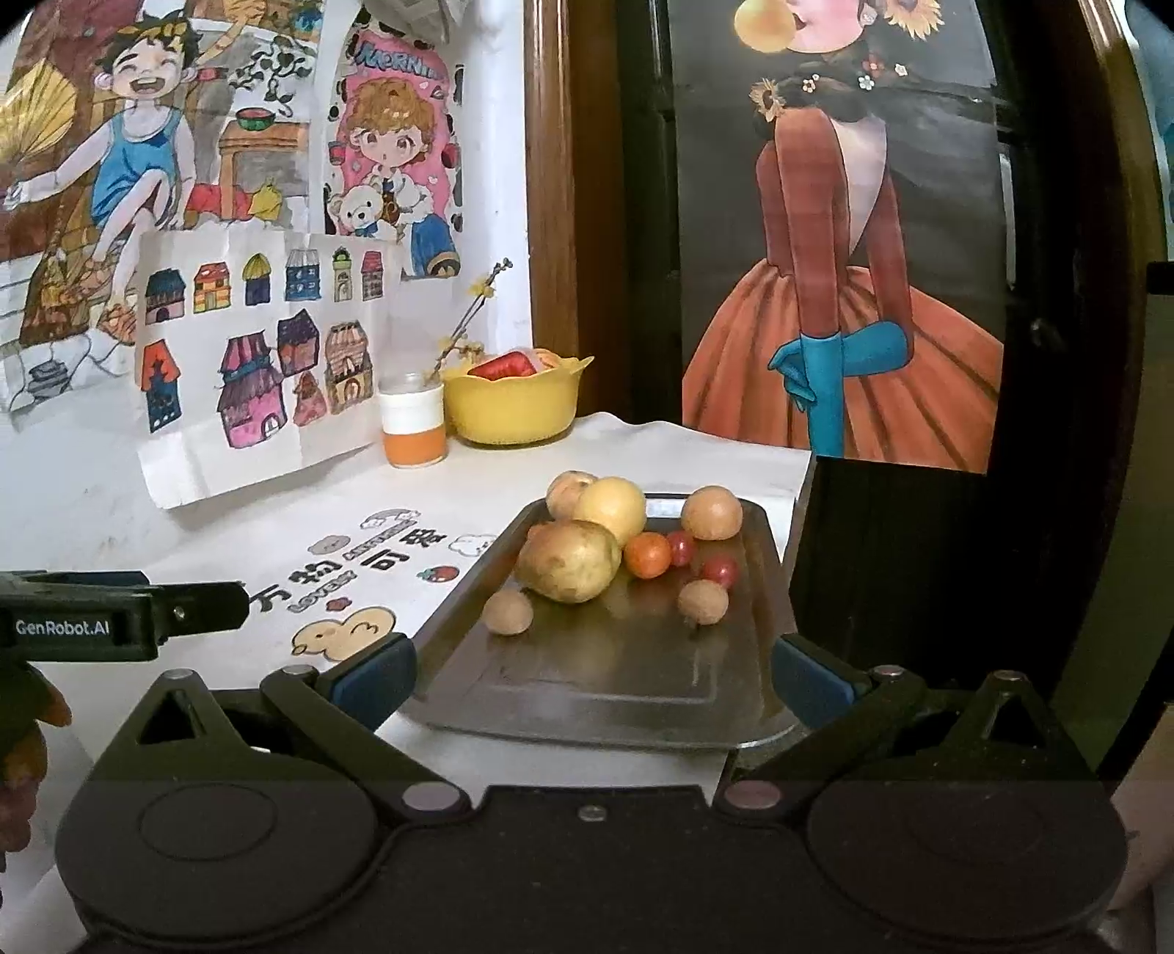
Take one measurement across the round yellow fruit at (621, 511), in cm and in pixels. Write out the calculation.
Real size ≈ 5.3 cm
Edges: (583, 488), (644, 526)
Apparent size = sqrt((644 - 583)^2 + (526 - 488)^2) = 72 px
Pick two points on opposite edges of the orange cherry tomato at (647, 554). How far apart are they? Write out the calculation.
Real size ≈ 3.1 cm
Edges: (637, 535), (658, 576)
Apparent size = sqrt((658 - 637)^2 + (576 - 535)^2) = 46 px
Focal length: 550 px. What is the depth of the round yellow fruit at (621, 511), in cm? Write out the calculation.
Distance from the camera = focal length * real size / apparent size = 550 * 5.3 / 72 = 40.5 cm
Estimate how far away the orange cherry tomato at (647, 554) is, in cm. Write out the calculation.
Distance from the camera = focal length * real size / apparent size = 550 * 3.1 / 46 = 37.1 cm
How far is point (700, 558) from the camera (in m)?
0.393
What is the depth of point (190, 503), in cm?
42.4
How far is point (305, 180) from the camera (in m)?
0.468
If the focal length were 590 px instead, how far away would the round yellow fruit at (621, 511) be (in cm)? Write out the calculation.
Distance from the camera = focal length * real size / apparent size = 590 * 5.3 / 72 = 43.4 cm
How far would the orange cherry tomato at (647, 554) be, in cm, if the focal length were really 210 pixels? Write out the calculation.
Distance from the camera = focal length * real size / apparent size = 210 * 3.1 / 46 = 14.2 cm
